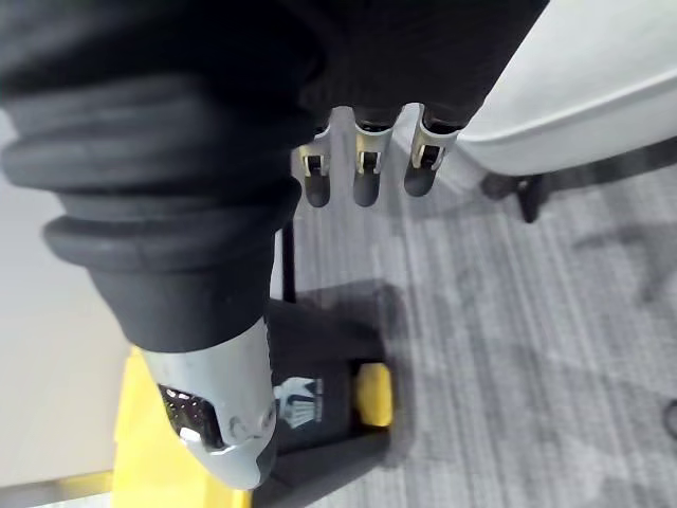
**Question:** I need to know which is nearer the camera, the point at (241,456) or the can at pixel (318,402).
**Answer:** The point at (241,456)

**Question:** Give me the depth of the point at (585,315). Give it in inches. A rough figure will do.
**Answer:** About 20in

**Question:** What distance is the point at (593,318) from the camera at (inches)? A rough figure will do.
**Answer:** About 19in

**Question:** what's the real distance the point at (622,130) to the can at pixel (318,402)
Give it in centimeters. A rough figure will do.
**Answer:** About 50cm

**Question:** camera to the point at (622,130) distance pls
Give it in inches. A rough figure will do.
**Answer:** About 11in

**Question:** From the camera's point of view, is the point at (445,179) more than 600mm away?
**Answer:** Nope

